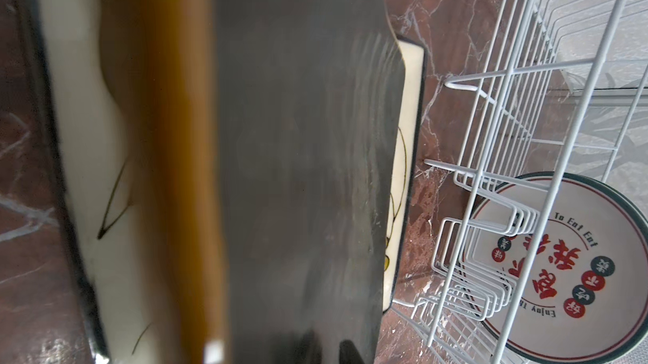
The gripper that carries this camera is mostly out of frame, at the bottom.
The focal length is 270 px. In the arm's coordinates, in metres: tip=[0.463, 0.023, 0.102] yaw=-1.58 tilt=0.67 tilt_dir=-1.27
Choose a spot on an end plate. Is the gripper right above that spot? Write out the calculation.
End plate: pixel (571, 271)
Where the gripper would land: (211, 257)
Gap right in the image: about 0.337 m
Gap up in the image: about -0.070 m
Image right, in the arm's axes = (cos(yaw), sin(yaw)) = (cos(-1.58), sin(-1.58)) = (-0.009, -1.000)
Image up, in the arm's axes = (-sin(yaw), cos(yaw)) = (1.000, -0.009)
Move = gap right * image right + gap up * image up = 0.337 * (-0.009, -1.000) + (-0.070) * (1.000, -0.009) = (-0.073, -0.336) m
New position = tip + move = (0.463, 0.023) + (-0.073, -0.336) = (0.390, -0.313) m
Length of the move = sqrt((-0.073)^2 + (-0.336)^2) = 0.344 m
Lined up (within 0.02 m)? 0.344 >= 0.02, so no
